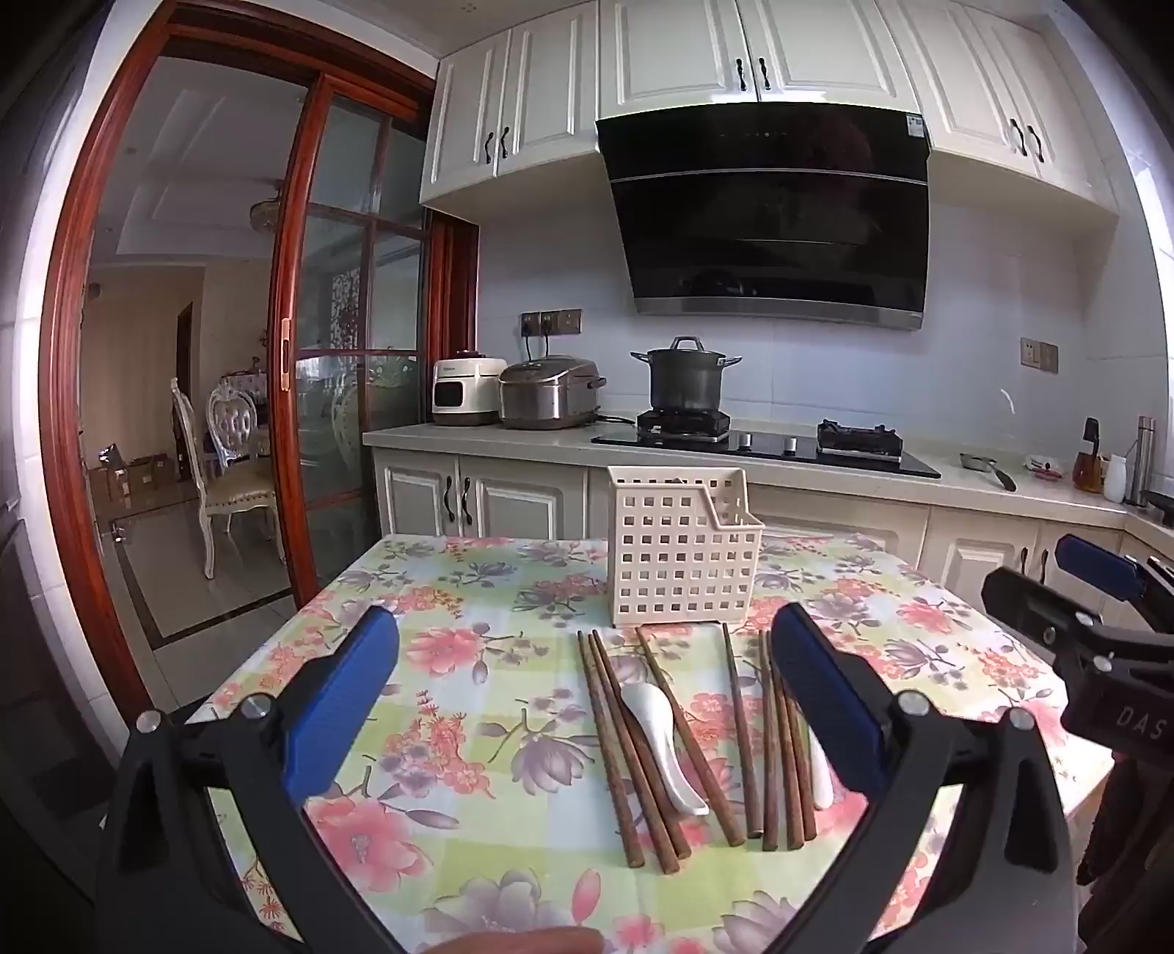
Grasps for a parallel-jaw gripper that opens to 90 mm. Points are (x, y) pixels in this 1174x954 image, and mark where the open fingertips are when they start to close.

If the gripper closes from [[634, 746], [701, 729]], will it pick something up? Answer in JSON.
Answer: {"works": false, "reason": "slips"}

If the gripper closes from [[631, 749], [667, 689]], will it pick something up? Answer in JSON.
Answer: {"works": false, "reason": "slips"}

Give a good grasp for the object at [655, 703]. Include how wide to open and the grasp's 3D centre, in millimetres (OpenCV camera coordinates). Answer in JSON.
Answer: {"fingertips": [[620, 724], [683, 707]], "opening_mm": 51, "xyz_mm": [49, 168, 296]}

